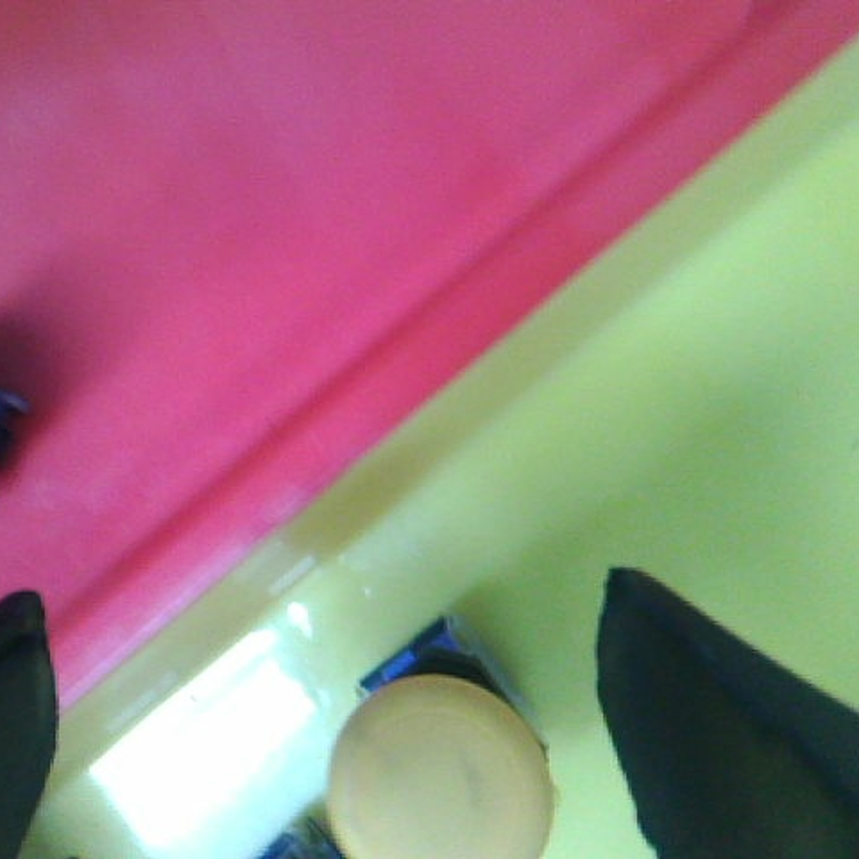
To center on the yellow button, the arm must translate right.
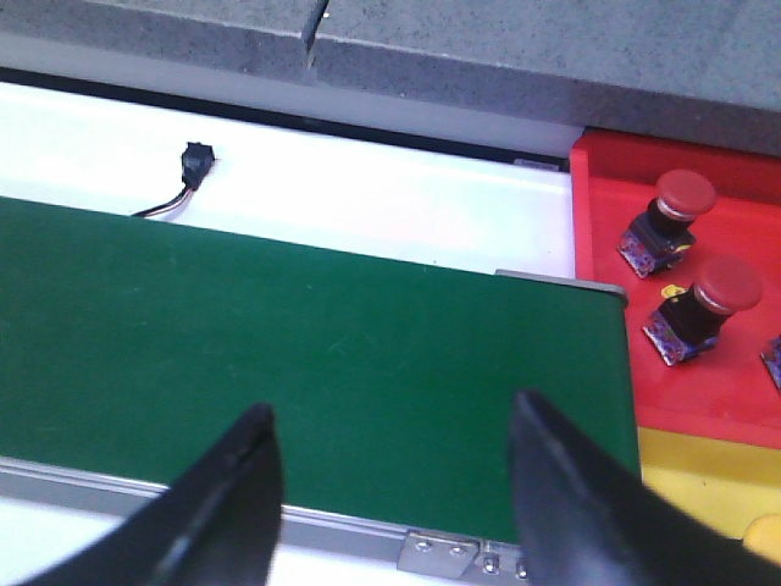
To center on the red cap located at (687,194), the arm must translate right.
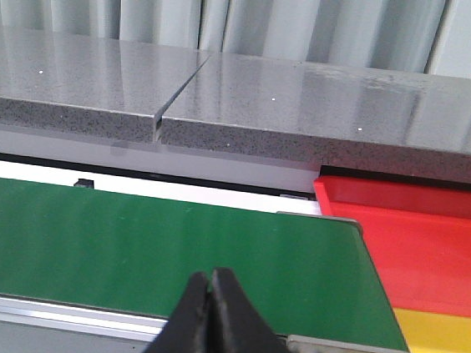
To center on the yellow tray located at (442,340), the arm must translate right.
